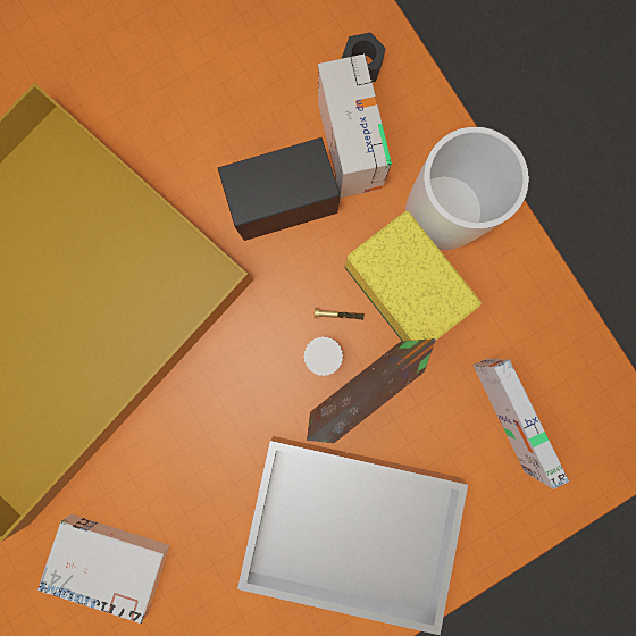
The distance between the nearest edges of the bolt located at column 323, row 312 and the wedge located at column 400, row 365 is 3.2 centimetres.
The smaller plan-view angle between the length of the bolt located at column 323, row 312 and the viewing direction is 85 degrees.
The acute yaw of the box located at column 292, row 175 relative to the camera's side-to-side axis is 17 degrees.
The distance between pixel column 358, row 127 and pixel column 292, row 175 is 5.9 centimetres.
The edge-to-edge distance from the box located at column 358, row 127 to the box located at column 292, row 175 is 0.6 centimetres.
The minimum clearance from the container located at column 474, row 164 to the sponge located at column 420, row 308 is 0.3 centimetres.
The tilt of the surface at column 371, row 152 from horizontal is 0 degrees.
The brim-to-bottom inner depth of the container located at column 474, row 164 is 6.9 centimetres.
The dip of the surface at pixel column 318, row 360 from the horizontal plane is 0 degrees.
